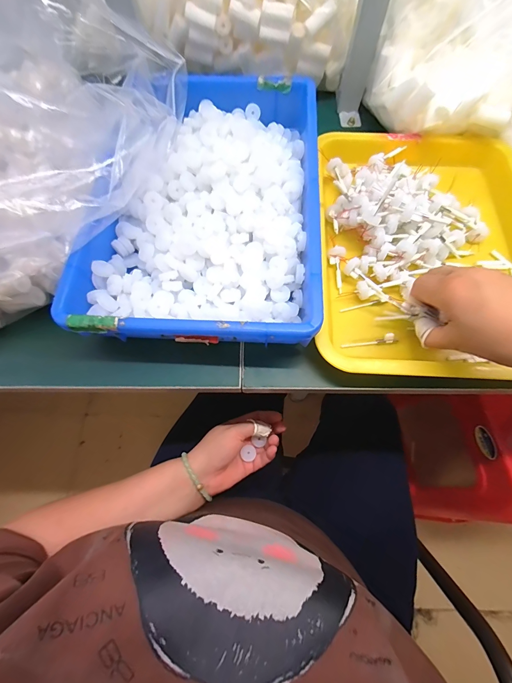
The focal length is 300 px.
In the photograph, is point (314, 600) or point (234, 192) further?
point (234, 192)

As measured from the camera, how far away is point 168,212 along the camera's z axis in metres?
0.349

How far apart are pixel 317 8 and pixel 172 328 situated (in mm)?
453

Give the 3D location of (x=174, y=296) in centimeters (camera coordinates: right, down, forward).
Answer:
(-8.6, -4.8, 31.9)

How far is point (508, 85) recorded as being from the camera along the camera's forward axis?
0.363m

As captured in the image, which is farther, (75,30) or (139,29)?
(139,29)

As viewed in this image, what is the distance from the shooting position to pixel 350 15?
1.270 feet

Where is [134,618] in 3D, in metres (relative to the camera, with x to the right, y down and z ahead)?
(-0.079, 0.179, 0.195)

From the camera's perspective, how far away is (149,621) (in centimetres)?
19.7

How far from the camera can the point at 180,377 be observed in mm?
317

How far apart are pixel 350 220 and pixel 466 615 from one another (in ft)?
1.753

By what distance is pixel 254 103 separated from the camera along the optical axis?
16.27 inches

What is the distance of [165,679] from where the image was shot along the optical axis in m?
0.184

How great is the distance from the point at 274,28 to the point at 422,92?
0.208 m

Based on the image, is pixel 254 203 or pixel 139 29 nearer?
pixel 254 203

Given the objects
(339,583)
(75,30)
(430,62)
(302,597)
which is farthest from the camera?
(430,62)

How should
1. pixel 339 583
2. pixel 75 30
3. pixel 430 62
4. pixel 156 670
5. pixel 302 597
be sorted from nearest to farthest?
1. pixel 156 670
2. pixel 302 597
3. pixel 339 583
4. pixel 75 30
5. pixel 430 62

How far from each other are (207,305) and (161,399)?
2.530ft

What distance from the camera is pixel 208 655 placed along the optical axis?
0.643 feet

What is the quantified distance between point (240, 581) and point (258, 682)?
0.170ft

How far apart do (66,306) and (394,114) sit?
1.499ft

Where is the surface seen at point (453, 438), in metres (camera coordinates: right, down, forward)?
(0.561, 0.277, 0.856)

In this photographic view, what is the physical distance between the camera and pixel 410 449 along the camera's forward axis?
0.986m
